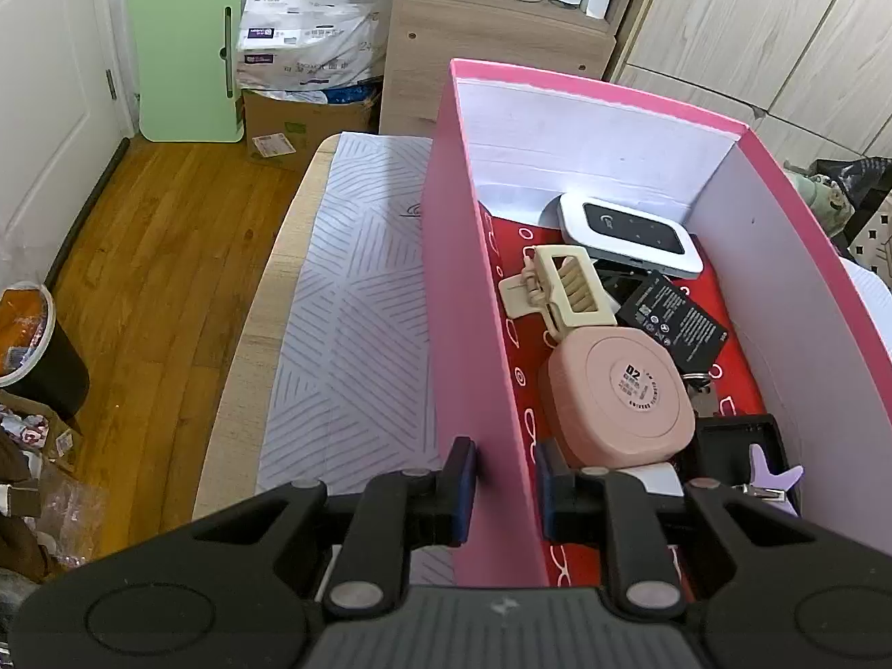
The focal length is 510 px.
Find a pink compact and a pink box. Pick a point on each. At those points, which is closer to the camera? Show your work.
Pink compact: pixel (617, 405), depth ≈ 23.0 cm
Pink box: pixel (518, 136), depth ≈ 28.8 cm
Comparison: 23.0 < 28.8
Closer to the camera: pink compact
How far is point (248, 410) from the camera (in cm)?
22.4
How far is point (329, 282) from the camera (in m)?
0.272
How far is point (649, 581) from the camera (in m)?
0.061
